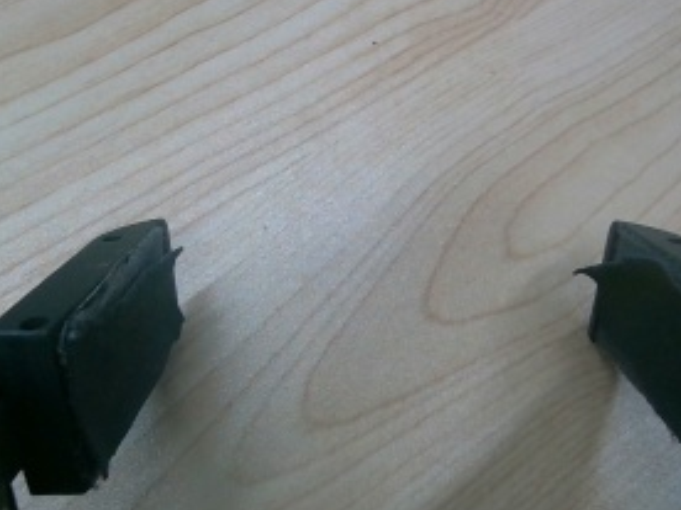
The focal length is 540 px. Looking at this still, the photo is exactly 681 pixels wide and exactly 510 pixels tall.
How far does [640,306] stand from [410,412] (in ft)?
0.134

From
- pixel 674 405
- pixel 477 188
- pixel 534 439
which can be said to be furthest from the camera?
pixel 477 188

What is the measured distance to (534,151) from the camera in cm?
11.8

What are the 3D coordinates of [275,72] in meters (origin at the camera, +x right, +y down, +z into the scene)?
(-0.016, -0.044, 0.129)

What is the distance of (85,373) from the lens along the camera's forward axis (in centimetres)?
6.4

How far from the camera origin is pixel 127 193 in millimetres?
114

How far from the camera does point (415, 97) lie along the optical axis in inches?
4.92

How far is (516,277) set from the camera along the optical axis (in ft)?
0.346

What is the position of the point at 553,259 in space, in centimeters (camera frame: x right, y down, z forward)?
(4.3, 0.1, 10.7)

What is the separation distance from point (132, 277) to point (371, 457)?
0.049 meters

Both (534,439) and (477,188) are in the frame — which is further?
(477,188)

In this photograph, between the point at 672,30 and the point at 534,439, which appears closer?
the point at 534,439

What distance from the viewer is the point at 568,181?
11.5cm

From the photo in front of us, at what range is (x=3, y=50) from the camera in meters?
0.132

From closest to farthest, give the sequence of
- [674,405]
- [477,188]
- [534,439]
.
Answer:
[674,405] → [534,439] → [477,188]

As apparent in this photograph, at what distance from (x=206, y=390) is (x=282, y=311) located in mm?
20

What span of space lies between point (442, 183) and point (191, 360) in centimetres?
6.2

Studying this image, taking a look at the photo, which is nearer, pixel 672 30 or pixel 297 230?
pixel 297 230

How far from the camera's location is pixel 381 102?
12.4 centimetres

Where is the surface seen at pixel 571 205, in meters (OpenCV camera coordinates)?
(0.049, -0.010, 0.112)

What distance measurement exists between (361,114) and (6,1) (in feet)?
0.326

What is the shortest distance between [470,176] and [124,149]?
76 millimetres

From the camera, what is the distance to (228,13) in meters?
0.137
